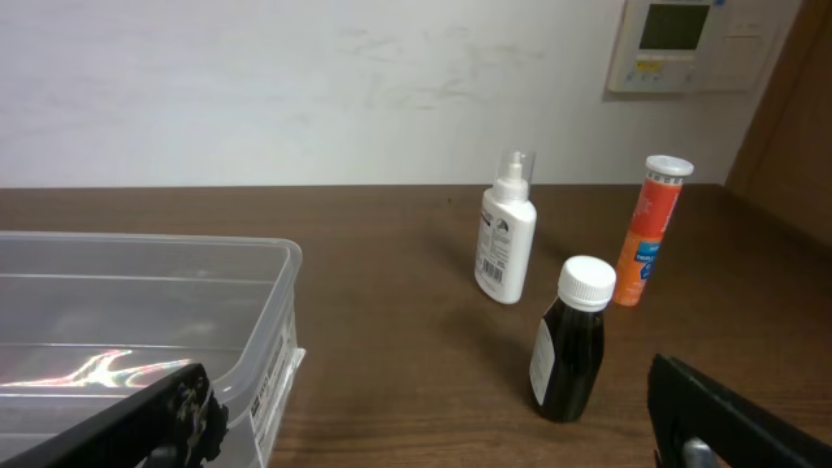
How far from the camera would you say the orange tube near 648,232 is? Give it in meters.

approximately 0.358 m

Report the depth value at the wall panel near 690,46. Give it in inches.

approximately 22.5 in

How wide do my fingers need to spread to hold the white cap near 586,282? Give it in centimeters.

approximately 2.9 cm

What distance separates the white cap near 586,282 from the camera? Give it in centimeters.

approximately 23.5 cm

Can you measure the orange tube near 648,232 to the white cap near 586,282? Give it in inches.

approximately 6.4 in

